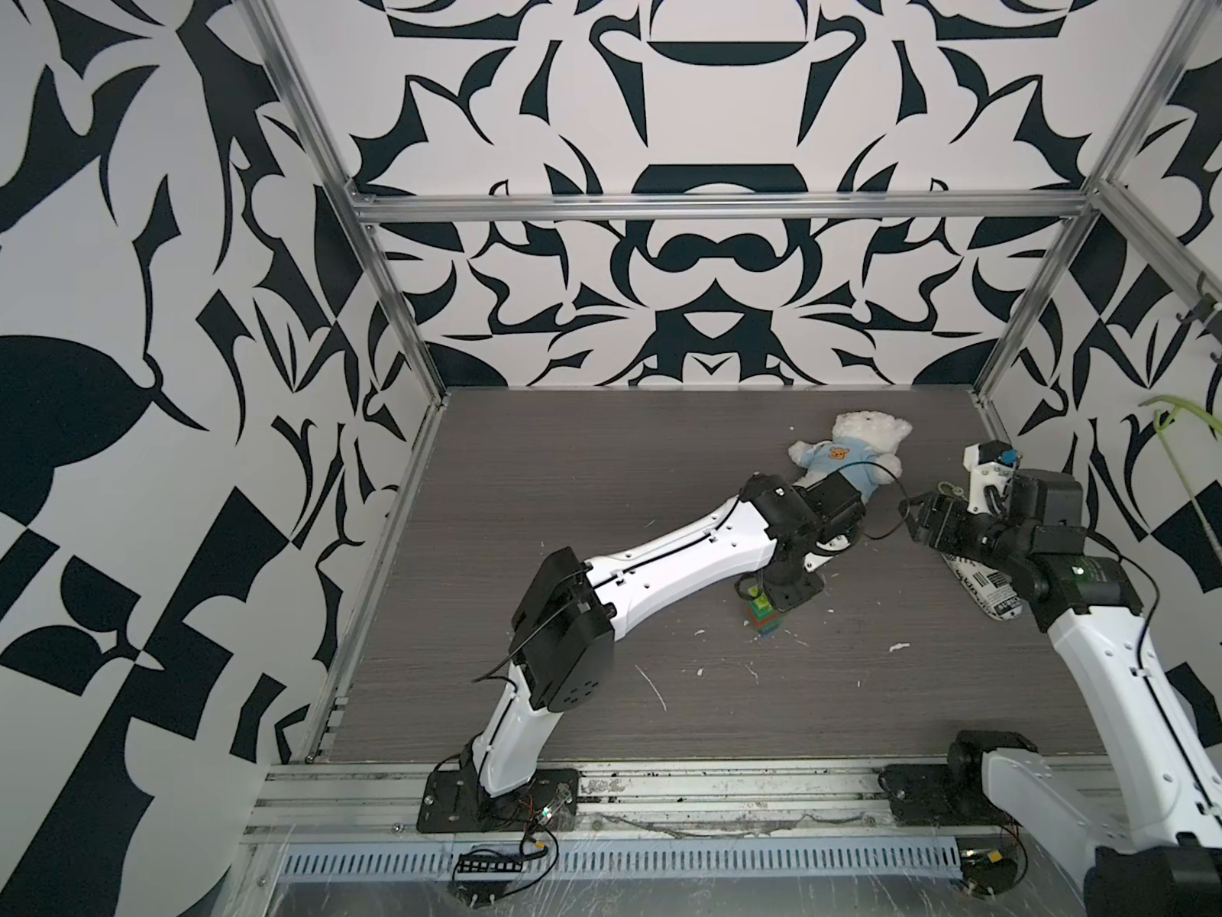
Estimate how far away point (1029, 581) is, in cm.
54.9
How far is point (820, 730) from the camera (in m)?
0.81
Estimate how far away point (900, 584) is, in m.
0.96
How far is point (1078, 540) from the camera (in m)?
0.58
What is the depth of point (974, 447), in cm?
71.7
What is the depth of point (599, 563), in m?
0.50
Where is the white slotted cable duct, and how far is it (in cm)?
(846, 856), 72.0 cm
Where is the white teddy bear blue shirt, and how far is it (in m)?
(860, 449), 1.014 m
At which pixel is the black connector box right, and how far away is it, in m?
(984, 868), 0.730 m
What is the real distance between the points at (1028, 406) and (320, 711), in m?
1.32
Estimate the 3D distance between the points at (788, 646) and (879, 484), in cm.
31.4
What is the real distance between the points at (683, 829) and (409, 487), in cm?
78.4
